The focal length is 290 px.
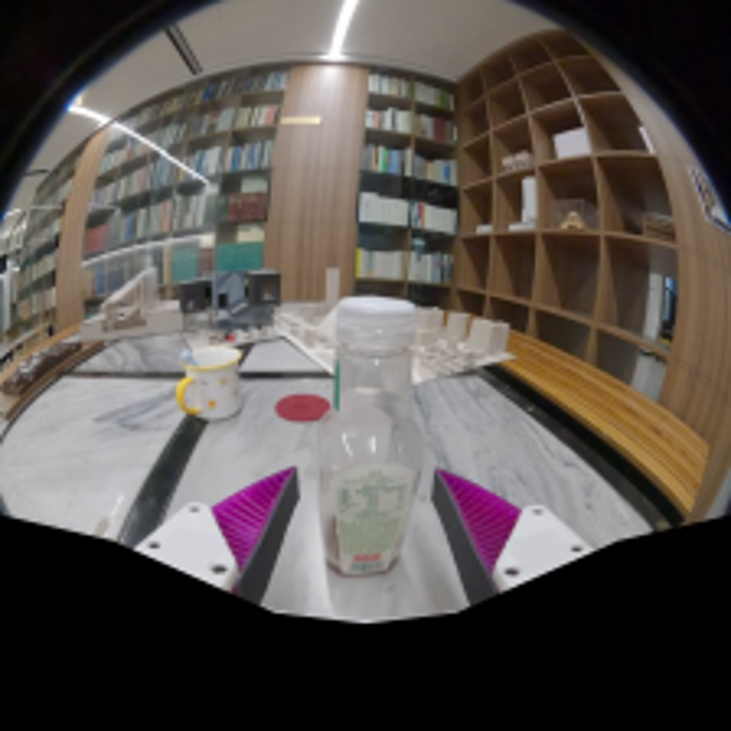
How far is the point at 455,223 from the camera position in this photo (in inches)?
94.04

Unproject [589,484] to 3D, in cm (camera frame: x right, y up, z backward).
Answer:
(30.4, -16.4, -26.7)

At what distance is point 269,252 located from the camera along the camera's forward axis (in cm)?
212.3

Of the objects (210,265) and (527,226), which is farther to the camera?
(210,265)

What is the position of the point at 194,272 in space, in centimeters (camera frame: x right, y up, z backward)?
(-147.9, 79.4, -204.2)

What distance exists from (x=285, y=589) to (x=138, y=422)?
36.2cm

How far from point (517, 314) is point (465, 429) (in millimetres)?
2174

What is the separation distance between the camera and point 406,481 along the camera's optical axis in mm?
148

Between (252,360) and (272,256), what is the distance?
1.799 metres

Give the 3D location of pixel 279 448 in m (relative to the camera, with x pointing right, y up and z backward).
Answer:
(-0.112, -0.108, -0.346)

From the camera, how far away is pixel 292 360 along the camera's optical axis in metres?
0.664

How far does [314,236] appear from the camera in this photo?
2.155m

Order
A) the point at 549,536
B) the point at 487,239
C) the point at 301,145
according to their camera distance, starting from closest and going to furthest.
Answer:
the point at 549,536
the point at 301,145
the point at 487,239

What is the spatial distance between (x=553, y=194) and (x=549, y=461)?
6.234 ft

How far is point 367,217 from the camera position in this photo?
219.8cm

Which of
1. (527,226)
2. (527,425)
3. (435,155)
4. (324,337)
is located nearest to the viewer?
(527,425)

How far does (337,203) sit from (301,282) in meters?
0.735

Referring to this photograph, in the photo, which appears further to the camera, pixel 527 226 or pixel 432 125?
pixel 432 125

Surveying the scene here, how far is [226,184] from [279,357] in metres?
2.375

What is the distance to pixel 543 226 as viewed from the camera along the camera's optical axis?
1389 mm

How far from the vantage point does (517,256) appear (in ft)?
6.642

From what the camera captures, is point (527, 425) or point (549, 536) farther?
point (527, 425)

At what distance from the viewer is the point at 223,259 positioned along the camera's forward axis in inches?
81.69
